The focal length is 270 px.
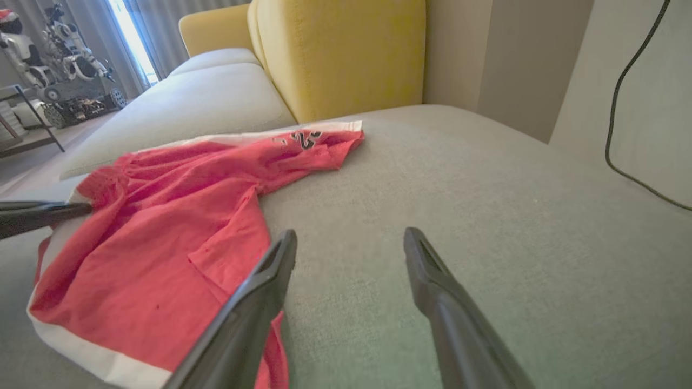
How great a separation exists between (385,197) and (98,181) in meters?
0.290

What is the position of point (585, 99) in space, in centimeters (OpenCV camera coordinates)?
(51.6, -25.3, 55.4)

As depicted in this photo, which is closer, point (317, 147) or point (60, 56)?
point (317, 147)

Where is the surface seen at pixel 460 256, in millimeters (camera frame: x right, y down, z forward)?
(86, 30, 198)

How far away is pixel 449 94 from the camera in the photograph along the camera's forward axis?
595mm

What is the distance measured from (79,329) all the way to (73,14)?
13.315 ft

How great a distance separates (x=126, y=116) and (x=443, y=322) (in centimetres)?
96.4

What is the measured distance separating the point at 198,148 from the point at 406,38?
0.498 metres

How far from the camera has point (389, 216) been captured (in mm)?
235

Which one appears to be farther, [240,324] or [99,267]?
[99,267]

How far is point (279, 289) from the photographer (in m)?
0.088

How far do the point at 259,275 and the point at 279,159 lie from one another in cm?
21.5

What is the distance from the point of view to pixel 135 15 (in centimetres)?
267.3

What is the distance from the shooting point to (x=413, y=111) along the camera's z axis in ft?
1.602

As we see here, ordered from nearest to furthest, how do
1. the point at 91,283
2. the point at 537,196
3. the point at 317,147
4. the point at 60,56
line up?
1. the point at 91,283
2. the point at 537,196
3. the point at 317,147
4. the point at 60,56

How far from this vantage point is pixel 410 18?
1.798 ft

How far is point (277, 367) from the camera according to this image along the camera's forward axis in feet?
0.496

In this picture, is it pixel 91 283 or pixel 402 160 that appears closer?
pixel 91 283

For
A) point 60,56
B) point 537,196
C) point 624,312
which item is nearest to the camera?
point 624,312

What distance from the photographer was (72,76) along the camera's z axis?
2.411 m

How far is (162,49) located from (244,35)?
4.274 ft

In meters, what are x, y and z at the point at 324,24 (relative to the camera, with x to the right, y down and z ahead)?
(-0.044, -0.375, 0.512)

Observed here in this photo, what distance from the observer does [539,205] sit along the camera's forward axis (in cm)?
23.3
